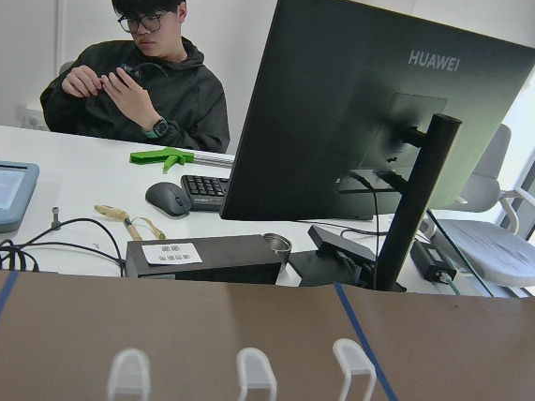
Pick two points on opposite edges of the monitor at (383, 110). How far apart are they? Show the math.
Actual size ≈ 31.6 cm
Edge pixels: (356, 217), (409, 16)
Size in the image = √((409 − 356)² + (217 − 16)²) = 208 px
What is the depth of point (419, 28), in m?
0.572
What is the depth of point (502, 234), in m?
1.870
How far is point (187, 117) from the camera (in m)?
1.299
